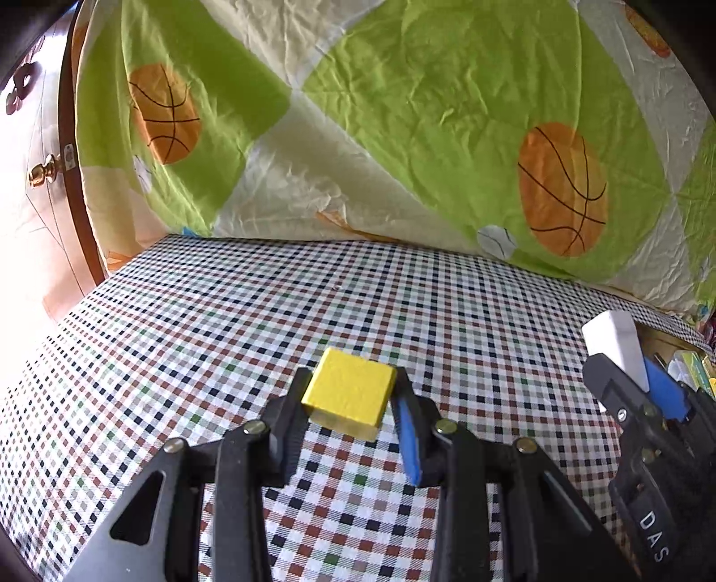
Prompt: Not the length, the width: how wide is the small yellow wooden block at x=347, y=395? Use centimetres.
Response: 2.8

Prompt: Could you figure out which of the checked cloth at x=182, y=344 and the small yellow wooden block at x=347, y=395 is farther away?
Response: checked cloth

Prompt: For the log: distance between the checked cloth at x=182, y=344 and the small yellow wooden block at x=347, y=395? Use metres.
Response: 0.176

